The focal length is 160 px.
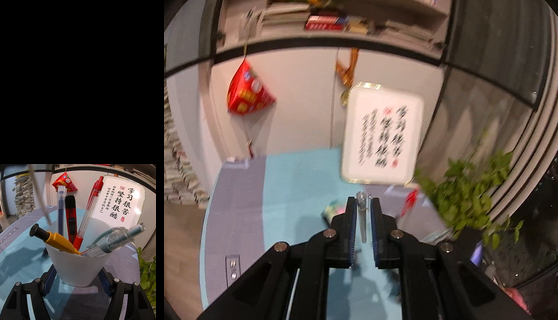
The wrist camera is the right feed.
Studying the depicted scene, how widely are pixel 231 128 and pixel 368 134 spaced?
0.593m

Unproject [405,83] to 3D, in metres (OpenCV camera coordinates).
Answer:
(0.194, -0.343, 0.640)

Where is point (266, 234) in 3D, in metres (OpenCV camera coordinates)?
(-0.194, 0.151, 0.261)

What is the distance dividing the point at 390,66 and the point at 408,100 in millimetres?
314

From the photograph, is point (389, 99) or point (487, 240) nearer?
point (389, 99)

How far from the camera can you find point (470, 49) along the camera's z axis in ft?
1.625

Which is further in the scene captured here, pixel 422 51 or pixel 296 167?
pixel 422 51

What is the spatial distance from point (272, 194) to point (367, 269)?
272 millimetres

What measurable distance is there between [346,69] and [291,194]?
47.3 centimetres

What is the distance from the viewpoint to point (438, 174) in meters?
0.905

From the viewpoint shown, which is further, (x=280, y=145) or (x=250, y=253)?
(x=280, y=145)

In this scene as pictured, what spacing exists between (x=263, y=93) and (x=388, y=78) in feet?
1.609

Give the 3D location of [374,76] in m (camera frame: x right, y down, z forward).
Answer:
(0.053, -0.338, 0.588)

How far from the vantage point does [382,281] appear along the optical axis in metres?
0.226

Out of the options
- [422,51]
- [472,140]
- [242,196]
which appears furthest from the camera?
[472,140]

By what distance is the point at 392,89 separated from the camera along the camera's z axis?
363mm

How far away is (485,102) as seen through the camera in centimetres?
53.9

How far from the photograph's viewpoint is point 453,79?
675mm

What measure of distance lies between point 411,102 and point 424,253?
373mm

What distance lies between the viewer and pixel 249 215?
0.282 m

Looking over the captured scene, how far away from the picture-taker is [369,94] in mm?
361

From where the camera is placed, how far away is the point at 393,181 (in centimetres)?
41.7

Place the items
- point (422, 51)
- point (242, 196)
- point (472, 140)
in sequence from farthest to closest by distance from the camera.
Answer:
1. point (472, 140)
2. point (422, 51)
3. point (242, 196)
